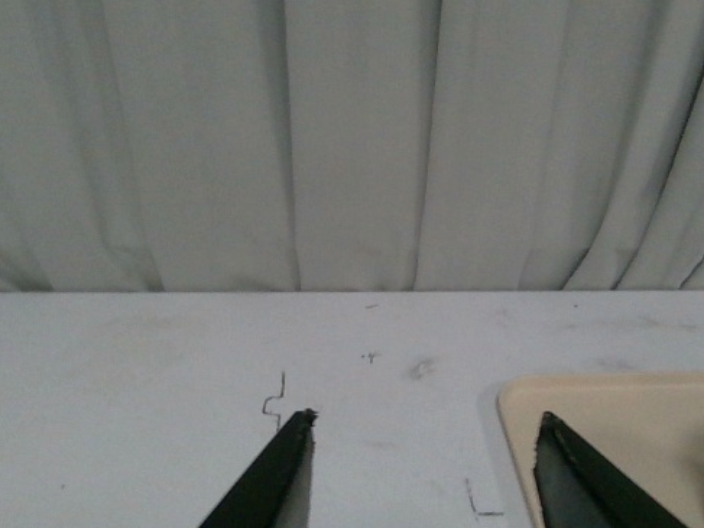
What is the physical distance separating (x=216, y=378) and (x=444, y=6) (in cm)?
35.0

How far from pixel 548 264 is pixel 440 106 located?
0.691 feet

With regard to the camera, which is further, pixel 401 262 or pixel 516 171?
pixel 401 262

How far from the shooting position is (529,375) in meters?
0.480

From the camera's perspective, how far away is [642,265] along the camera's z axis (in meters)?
0.579

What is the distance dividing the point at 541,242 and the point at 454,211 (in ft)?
0.328

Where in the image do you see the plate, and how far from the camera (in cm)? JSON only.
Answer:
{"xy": [622, 423], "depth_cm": 44.2}

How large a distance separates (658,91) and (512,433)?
30.6cm

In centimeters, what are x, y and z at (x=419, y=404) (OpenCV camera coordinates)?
(5.5, 11.4, 46.4)

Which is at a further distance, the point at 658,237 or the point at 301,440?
the point at 658,237

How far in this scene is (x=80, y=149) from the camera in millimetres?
509

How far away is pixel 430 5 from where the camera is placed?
44.6cm

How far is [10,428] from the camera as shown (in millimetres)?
444

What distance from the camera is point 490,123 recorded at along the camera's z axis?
0.491 metres

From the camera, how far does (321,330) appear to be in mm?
549

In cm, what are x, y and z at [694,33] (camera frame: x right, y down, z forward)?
(27.2, -18.2, 45.6)

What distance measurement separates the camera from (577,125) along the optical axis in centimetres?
50.3
